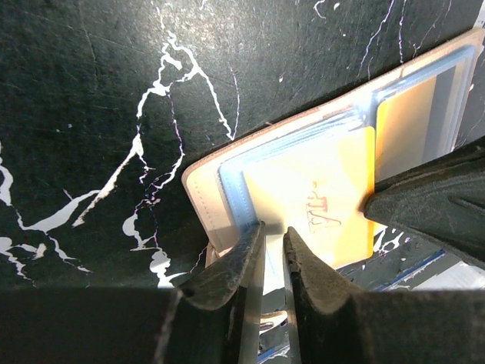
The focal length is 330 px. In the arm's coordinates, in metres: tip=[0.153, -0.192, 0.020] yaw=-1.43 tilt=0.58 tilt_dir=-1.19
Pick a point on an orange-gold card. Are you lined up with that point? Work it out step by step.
Orange-gold card: at (318, 193)
Spot straight below the gripper: (262, 215)
Offset right in the image ≈ 0.023 m
Offset up in the image ≈ 0.013 m
Image right, in the arm's axes = (cos(yaw), sin(yaw)) = (cos(-1.43), sin(-1.43)) = (0.140, -0.990)
Image up, in the arm's axes = (-sin(yaw), cos(yaw)) = (0.990, 0.140)
Move = offset right × image right + offset up × image up = 0.023 × (0.140, -0.990) + 0.013 × (0.990, 0.140) = (0.016, -0.021) m
Goal = tip + move = (0.153, -0.192) + (0.016, -0.021) = (0.169, -0.213) m
Length of the move = √(0.016² + (-0.021)²) = 0.026 m
Lined up (within 0.02 m)? 0.026 ≥ 0.02, so no
